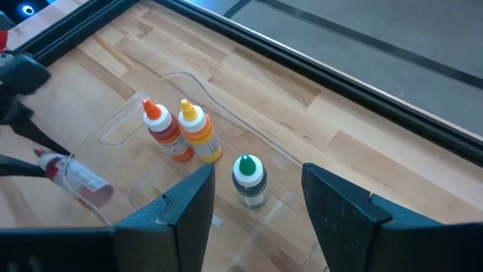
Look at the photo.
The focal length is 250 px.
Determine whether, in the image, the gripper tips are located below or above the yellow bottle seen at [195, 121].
In the image, the gripper tips are below the yellow bottle seen at [195, 121].
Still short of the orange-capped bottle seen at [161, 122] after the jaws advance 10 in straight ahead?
No.
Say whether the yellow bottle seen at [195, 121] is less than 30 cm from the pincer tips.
Yes.
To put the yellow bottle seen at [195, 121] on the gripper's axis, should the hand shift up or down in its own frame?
To aim directly at the yellow bottle seen at [195, 121], the end effector must shift, in its own frame, down.
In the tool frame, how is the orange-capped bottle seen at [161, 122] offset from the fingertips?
It's 9.6 cm to the left, 2.3 cm down and 15.7 cm forward.
